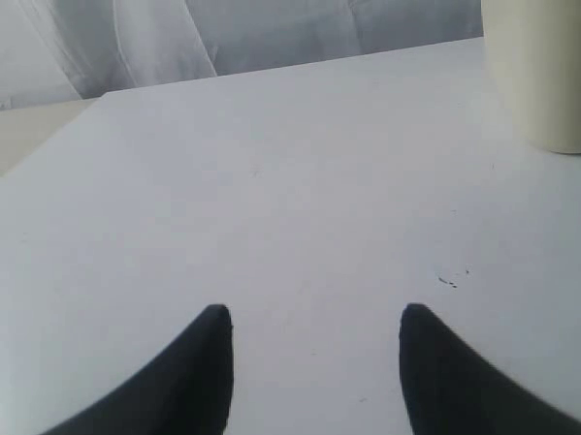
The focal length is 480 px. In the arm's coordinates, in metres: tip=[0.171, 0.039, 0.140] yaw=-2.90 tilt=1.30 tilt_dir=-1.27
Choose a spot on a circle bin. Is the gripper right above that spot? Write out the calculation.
Circle bin: pixel (553, 78)
Spot straight below the gripper: below the image
Error right in the image ≈ 0.169 m
Error up in the image ≈ 0.267 m
Image right, in the arm's axes = (cos(yaw), sin(yaw)) = (cos(-2.90), sin(-2.90)) = (-0.971, -0.239)
Image up, in the arm's axes = (-sin(yaw), cos(yaw)) = (0.239, -0.971)
Move = error right * image right + error up * image up = 0.169 * (-0.971, -0.239) + 0.267 * (0.239, -0.971) = (-0.100, -0.300) m
Goal = tip + move = (0.171, 0.039) + (-0.100, -0.300) = (0.071, -0.261) m
Length of the move = sqrt((-0.100)^2 + (-0.300)^2) = 0.316 m
Lined up (within 0.02 m)? 0.316 >= 0.02, so no
